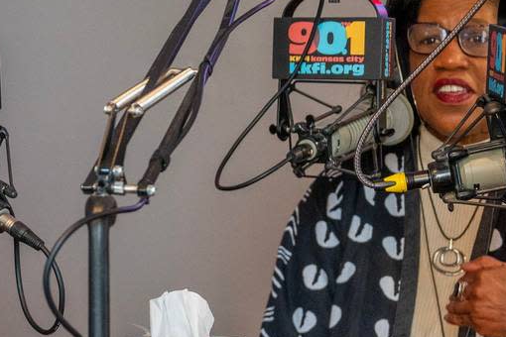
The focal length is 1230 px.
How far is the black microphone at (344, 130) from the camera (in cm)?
158.0
